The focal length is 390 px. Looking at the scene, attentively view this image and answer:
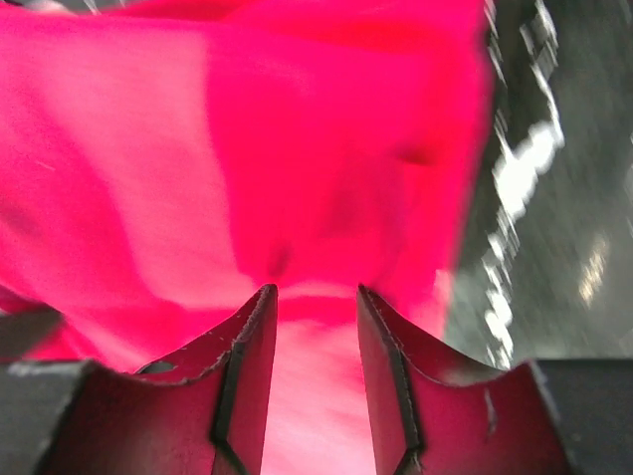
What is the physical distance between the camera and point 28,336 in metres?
0.196

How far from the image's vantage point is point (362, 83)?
116mm

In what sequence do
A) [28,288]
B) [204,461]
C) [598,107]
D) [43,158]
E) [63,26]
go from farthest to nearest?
[28,288]
[43,158]
[63,26]
[598,107]
[204,461]

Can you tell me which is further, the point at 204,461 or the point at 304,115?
the point at 304,115

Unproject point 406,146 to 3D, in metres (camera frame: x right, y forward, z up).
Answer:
(0.028, 0.120, 0.028)

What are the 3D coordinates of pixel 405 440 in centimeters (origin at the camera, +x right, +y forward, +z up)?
(1.5, 6.6, -3.5)

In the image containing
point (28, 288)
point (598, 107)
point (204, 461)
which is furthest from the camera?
point (28, 288)

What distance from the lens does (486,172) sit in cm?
12.5

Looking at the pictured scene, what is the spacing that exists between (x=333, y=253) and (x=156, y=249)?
75mm

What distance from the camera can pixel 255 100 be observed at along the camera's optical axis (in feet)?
0.409

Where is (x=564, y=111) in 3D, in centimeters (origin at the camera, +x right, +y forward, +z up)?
(7.2, 11.1, 3.6)

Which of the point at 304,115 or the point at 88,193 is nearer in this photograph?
the point at 304,115

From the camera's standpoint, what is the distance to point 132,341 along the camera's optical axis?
18.8 centimetres

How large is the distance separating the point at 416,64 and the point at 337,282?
0.076 meters

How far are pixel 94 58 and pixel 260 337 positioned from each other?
11.2 centimetres

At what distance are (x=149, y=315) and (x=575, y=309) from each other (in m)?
0.175

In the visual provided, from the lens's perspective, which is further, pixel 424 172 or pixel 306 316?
pixel 306 316

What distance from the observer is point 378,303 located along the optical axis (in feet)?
0.393

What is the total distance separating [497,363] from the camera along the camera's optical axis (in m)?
0.158

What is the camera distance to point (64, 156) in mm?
156

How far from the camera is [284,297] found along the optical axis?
0.499 feet

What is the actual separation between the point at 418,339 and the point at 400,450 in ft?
0.089

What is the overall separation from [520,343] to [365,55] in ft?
0.396
